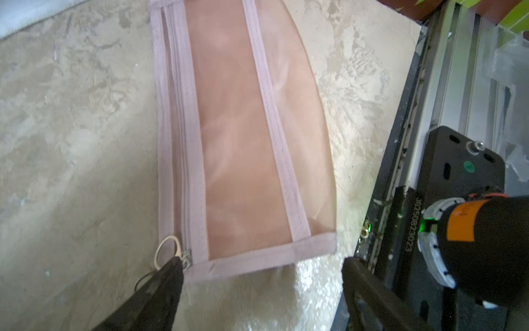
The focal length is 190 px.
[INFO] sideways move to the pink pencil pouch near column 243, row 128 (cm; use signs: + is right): -1.5
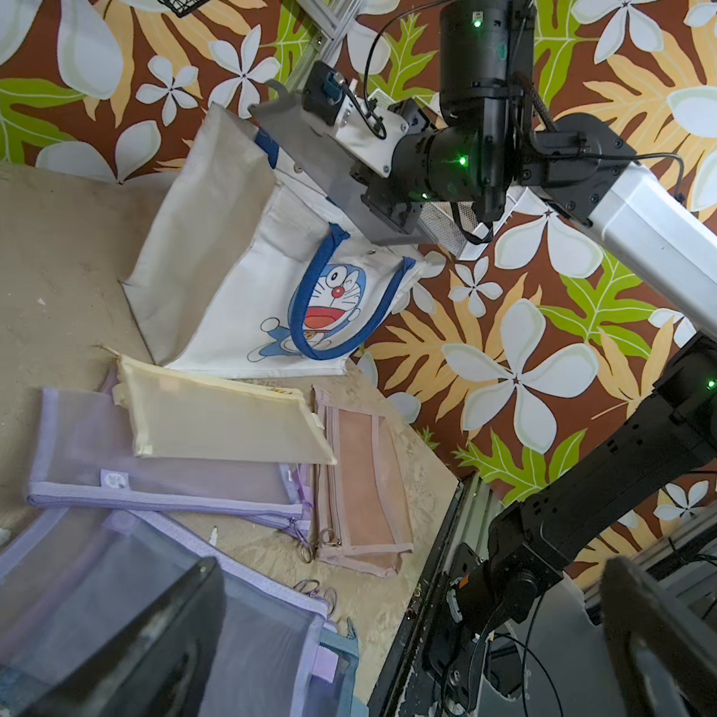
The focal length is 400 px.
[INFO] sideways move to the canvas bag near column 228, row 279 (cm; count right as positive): -18.7
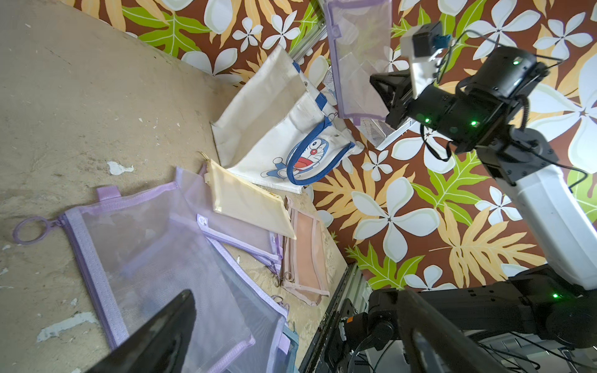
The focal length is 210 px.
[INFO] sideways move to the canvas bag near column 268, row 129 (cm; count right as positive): -5.6
